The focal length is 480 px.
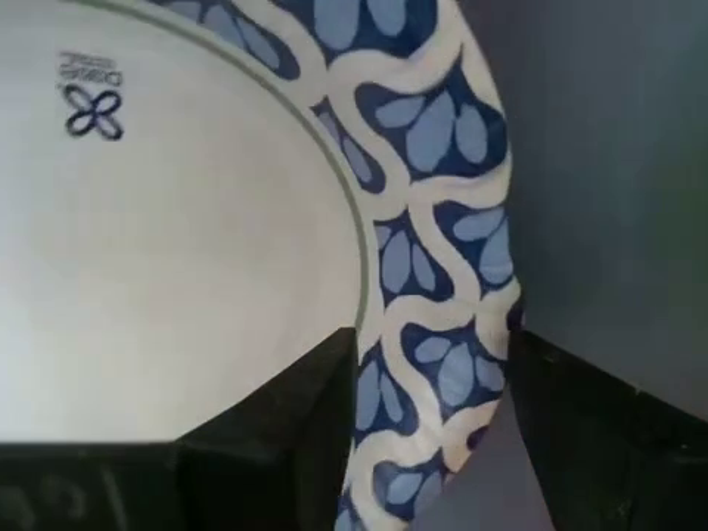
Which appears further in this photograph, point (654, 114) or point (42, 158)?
point (42, 158)

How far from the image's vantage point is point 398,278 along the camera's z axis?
0.357 feet

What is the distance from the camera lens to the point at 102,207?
0.400 feet

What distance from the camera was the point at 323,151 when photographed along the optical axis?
0.357 feet

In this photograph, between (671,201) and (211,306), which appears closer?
(671,201)

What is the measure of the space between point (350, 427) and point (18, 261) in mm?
96

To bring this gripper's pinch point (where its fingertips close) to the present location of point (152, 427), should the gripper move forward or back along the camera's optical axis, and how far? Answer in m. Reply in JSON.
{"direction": "forward", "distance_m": 0.031}

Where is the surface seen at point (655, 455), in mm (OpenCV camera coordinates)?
(35, 22, 52)

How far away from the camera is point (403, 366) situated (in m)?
0.110

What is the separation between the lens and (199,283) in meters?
0.126

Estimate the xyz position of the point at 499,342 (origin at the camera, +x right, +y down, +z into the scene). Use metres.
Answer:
(0.031, 0.017, 0.100)

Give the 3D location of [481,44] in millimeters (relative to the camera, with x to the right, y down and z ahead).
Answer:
(25, -43, 91)

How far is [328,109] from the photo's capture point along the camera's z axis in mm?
103

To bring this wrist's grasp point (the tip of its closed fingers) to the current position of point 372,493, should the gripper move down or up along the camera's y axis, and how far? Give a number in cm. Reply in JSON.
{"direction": "down", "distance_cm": 3.6}

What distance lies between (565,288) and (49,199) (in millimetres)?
124

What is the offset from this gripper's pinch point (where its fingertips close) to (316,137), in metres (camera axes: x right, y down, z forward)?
(-0.027, -0.048, 0.000)

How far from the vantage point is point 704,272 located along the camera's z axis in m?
0.087

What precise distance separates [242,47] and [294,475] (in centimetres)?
8.5

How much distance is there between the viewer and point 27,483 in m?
0.036

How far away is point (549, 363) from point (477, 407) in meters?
0.028

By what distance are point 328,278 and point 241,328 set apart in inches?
1.13

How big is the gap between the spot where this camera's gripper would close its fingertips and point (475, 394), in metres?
0.014

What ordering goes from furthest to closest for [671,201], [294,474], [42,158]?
1. [42,158]
2. [671,201]
3. [294,474]

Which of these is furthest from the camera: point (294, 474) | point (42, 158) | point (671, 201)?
point (42, 158)

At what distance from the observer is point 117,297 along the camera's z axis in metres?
0.129

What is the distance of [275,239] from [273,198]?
0.010 meters
